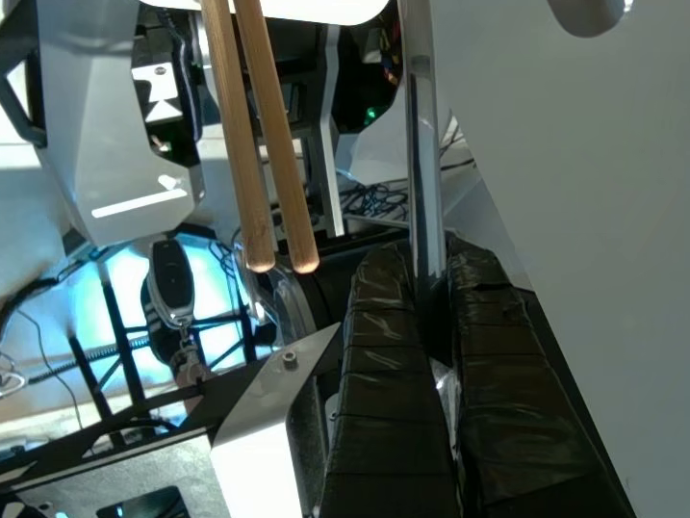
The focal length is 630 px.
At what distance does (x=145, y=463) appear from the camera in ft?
1.278

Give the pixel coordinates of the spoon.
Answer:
[422, 137]

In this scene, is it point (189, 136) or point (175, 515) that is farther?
point (189, 136)

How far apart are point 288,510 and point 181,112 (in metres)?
0.488

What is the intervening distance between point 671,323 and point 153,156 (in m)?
0.701

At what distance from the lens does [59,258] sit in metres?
1.316

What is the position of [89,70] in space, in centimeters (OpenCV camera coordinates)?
(-24.3, -17.8, 61.4)

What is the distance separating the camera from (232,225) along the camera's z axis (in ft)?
4.551

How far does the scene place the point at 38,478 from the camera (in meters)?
0.373

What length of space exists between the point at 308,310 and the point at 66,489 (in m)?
0.211

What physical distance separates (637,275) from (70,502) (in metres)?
0.363

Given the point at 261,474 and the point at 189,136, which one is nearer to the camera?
the point at 261,474

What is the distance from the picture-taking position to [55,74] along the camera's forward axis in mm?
627

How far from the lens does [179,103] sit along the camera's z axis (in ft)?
2.430

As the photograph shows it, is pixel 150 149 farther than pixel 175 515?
Yes

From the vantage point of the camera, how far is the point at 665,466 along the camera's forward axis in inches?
6.62

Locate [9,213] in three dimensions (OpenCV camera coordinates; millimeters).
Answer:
(-600, -80, 1144)

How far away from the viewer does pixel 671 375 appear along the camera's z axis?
0.553ft
